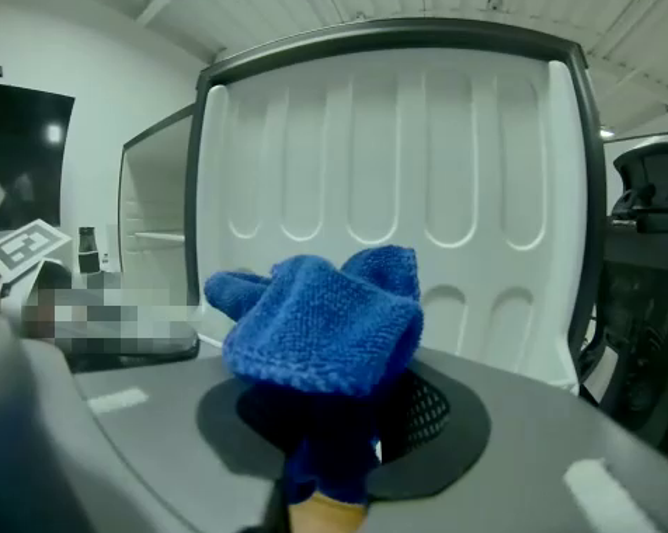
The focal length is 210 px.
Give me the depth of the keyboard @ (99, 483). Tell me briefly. I can't find the keyboard in this picture.
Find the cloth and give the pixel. (317, 316)
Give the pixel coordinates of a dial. There isn't a dial in this view.
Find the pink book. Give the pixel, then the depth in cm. I'd need a view that shows the pink book, and this one doesn't.
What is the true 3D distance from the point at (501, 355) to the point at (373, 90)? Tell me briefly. Measured in 3D, the distance from the point at (501, 355) to the point at (373, 90) is 24.4 cm.
